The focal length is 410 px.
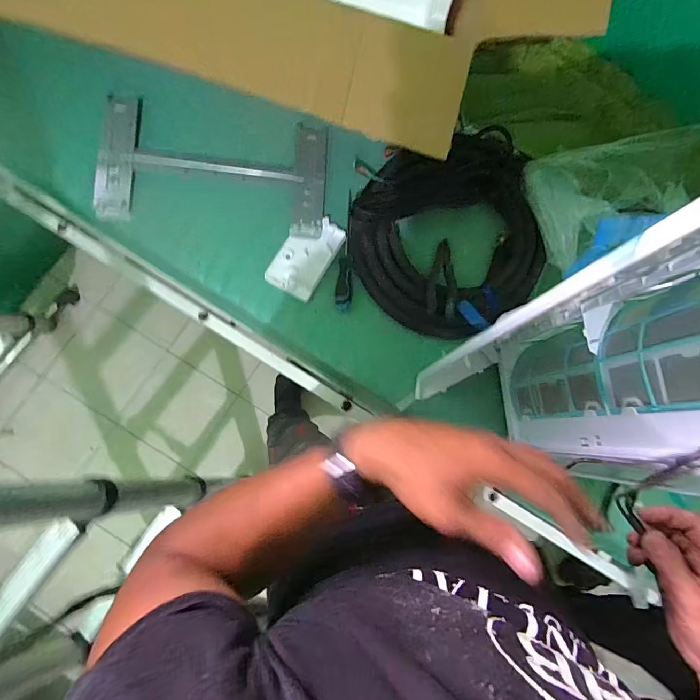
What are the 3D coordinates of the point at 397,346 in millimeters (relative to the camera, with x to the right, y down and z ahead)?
(92, -7, 787)

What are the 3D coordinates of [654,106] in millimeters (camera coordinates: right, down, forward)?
(646, -516, 860)

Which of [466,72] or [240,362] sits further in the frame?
[240,362]

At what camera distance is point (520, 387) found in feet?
2.44

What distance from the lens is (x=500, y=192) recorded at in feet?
2.70

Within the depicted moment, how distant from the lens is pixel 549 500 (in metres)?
0.28

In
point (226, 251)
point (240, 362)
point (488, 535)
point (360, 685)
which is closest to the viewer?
point (360, 685)

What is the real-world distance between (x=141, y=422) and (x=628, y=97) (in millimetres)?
1588

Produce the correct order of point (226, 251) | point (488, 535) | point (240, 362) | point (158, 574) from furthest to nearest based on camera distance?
point (240, 362)
point (226, 251)
point (158, 574)
point (488, 535)

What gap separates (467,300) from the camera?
77.1 cm

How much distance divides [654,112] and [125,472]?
1.72 meters

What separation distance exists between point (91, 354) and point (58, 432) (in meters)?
0.31

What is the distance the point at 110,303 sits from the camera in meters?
1.37

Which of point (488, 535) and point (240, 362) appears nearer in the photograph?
point (488, 535)

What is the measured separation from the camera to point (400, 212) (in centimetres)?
79.3

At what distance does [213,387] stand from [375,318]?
829 millimetres

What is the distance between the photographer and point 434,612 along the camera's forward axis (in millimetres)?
250

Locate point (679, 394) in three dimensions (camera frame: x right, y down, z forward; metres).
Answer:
(0.346, 0.047, 0.426)

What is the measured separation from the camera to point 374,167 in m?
0.86

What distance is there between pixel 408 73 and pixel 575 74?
1.729ft

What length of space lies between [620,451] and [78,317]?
153.2 cm

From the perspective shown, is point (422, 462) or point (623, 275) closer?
point (422, 462)

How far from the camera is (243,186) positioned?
0.77 m
